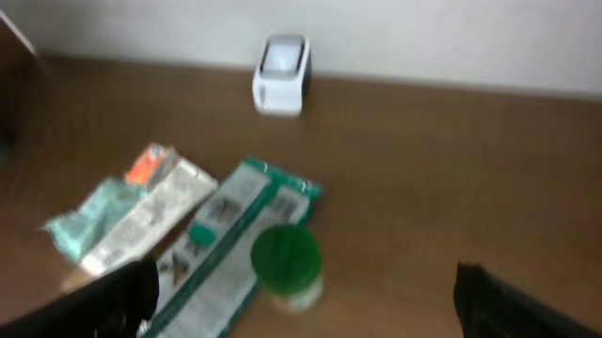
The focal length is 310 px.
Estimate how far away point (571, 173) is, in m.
0.410
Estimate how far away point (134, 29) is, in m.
0.705
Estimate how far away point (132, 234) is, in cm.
38.0
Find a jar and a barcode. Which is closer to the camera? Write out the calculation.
Jar: pixel (285, 252), depth ≈ 28.9 cm
Barcode: pixel (283, 206), depth ≈ 40.5 cm
Depths: 28.9 < 40.5
Answer: jar
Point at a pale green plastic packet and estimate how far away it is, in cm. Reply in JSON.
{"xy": [201, 310], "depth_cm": 33.1}
